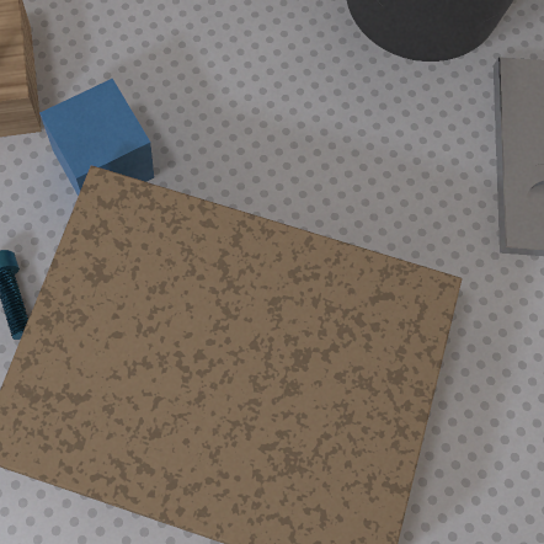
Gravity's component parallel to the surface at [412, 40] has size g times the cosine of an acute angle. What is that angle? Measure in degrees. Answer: 3
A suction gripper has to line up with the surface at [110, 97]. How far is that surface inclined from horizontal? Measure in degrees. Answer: 0
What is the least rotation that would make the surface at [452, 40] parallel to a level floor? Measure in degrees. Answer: 87
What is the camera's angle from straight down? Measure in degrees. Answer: 20
